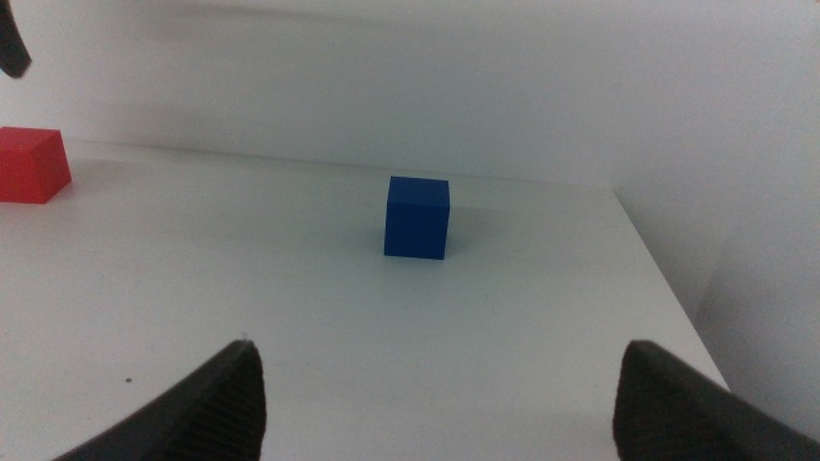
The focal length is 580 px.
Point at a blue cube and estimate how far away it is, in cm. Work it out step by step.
Location: (417, 196)
Edge pixels: (414, 256), (420, 179)
Apparent span = sqrt((420 - 414)**2 + (256 - 179)**2) = 77 px
Real span ~ 6.6 cm
Distance from the camera = focal length * real span / apparent span = 580 * 6.6 / 77 = 49.7 cm
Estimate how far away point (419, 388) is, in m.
0.356
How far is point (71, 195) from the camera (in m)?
0.536
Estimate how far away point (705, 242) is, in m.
0.674
